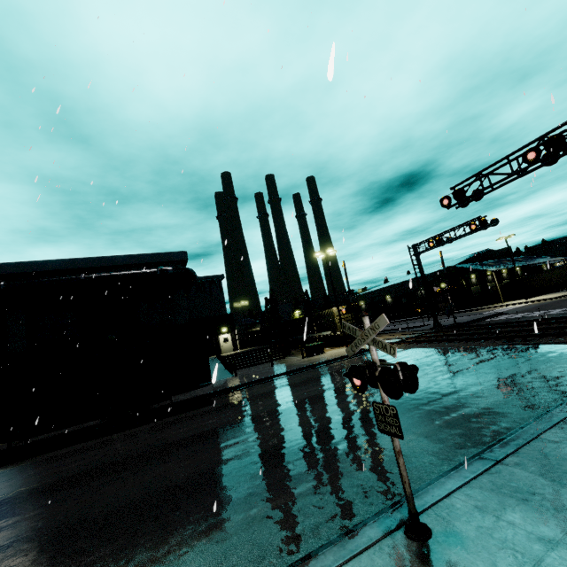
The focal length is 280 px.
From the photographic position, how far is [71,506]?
6992mm

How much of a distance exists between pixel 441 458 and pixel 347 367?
12804mm

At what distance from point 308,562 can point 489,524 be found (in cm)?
233

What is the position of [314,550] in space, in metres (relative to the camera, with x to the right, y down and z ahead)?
(0.43, 3.76, 3.99)

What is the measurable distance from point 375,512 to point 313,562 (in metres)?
1.57

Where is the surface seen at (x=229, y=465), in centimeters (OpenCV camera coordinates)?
(-141, 478, 744)

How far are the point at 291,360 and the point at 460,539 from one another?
24.0m

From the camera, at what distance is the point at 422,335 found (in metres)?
25.8

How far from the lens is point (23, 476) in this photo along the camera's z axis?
10016 millimetres

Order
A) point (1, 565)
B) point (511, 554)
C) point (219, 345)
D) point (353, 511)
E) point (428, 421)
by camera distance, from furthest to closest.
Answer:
1. point (219, 345)
2. point (428, 421)
3. point (1, 565)
4. point (353, 511)
5. point (511, 554)

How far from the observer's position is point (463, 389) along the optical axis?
9594mm

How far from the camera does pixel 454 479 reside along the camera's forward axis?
4.54 metres

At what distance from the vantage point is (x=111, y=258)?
67.8 ft

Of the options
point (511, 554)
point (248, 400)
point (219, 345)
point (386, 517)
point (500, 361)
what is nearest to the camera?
point (511, 554)

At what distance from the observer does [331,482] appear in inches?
225

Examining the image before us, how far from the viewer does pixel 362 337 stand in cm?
407

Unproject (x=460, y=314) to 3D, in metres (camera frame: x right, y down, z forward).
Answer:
(26.96, 4.80, 43.25)

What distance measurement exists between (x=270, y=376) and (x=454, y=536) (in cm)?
1659

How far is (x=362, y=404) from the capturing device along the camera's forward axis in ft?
33.5

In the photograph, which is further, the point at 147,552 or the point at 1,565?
the point at 1,565

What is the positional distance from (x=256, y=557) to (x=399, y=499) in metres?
2.41

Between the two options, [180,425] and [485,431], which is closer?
[485,431]

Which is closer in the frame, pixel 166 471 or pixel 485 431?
pixel 485 431
